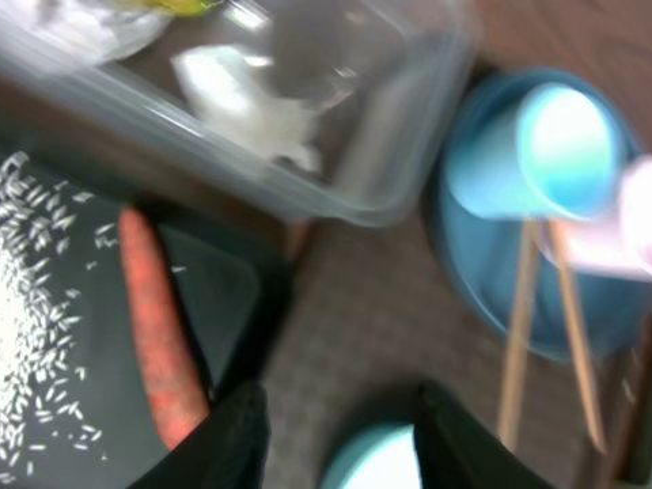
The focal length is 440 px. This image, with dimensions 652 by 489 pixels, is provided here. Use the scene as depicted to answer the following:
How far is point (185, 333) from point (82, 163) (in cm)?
10.7

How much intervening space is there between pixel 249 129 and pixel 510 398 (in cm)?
27.1

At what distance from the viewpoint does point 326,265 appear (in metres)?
0.286

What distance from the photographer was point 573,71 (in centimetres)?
39.2

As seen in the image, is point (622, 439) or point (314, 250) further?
point (622, 439)

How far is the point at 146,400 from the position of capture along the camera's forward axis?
241 millimetres

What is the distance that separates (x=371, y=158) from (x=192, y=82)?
10.5cm

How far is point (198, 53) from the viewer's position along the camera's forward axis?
9.18 inches

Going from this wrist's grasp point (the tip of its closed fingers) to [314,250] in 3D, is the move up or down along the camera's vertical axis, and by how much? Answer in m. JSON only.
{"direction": "up", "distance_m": 0.030}

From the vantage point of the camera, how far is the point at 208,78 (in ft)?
0.768

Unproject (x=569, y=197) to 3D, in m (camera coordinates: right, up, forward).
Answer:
(0.150, 0.029, 0.267)

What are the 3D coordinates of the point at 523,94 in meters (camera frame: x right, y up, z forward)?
(0.143, 0.108, 0.314)

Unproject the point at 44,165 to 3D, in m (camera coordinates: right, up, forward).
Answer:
(-0.147, 0.041, 0.231)

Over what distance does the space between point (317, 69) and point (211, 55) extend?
82mm

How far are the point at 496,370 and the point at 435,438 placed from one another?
286 mm

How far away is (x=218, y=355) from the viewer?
0.841 feet

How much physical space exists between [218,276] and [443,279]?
15.9 cm

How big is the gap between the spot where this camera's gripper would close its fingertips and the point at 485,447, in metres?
0.039

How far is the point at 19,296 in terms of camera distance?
224 millimetres

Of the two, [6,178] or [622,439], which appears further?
[622,439]

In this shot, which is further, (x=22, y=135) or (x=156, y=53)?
(x=156, y=53)

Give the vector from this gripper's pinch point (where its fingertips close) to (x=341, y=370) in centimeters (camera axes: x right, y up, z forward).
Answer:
(0.9, -4.7, 18.9)

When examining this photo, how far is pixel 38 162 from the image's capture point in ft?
0.757

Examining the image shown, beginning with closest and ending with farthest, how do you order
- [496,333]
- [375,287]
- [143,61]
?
[143,61], [375,287], [496,333]

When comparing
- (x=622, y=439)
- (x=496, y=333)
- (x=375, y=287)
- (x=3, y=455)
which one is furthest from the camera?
(x=622, y=439)

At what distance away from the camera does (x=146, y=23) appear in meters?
0.232

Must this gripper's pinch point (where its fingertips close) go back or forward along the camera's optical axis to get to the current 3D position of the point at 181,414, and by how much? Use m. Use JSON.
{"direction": "forward", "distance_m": 0.129}
